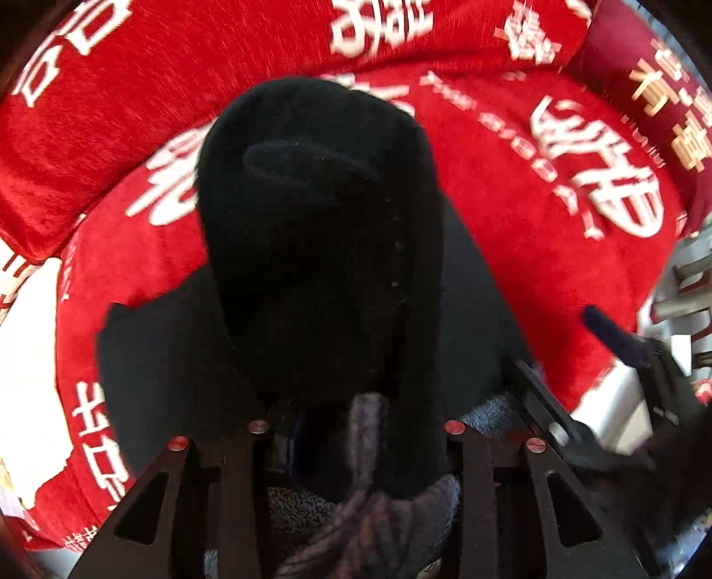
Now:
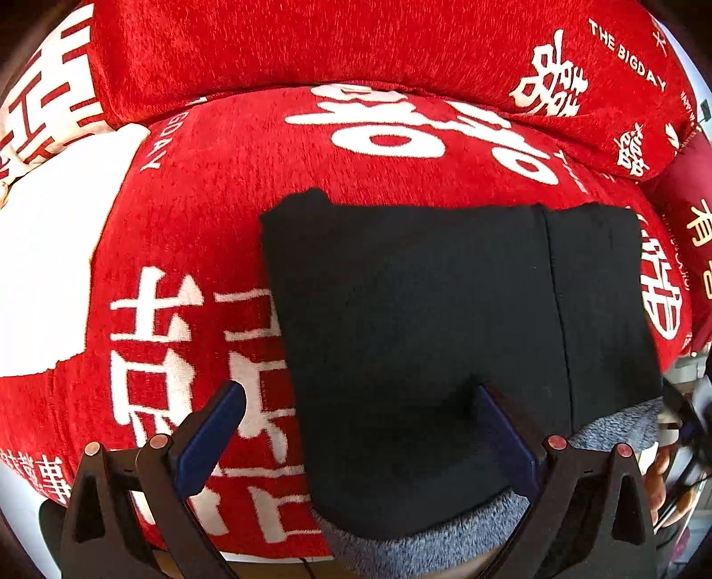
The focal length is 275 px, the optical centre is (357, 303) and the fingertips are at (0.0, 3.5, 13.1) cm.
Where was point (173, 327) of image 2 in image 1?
[100, 419]
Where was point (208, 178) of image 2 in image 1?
[90, 299]
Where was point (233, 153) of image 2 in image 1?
[99, 269]
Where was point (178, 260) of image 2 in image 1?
[89, 373]
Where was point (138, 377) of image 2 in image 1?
[98, 456]
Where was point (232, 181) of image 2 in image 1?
[101, 297]
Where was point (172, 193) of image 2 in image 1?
[77, 322]
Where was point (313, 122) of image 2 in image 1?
[143, 206]
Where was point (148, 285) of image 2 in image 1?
[82, 395]
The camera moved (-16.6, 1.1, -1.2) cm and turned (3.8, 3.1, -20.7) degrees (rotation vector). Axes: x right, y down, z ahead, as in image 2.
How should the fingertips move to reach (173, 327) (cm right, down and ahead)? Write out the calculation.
Same point in image 1: (100, 419)
Lens distortion: too large to triangulate
Estimated depth ≈ 15.4 cm
Right of the camera ≈ -12.3 cm
Down from the camera ≈ 1.6 cm
Offset = (right, down, depth) − fingertips = (-12.3, 1.6, 15.4) − (0.0, 3.5, 13.1) = (-12.3, -1.9, 2.3) cm
Between the fingers? no
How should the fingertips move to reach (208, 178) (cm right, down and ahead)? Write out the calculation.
Same point in image 1: (90, 299)
Lens distortion: too large to triangulate
Estimated depth ≈ 20.3 cm
Right of the camera ≈ -13.4 cm
Down from the camera ≈ -11.2 cm
Offset = (right, down, depth) − fingertips = (-13.4, -11.2, 20.3) − (0.0, 3.5, 13.1) = (-13.4, -14.7, 7.2) cm
Between the fingers? no
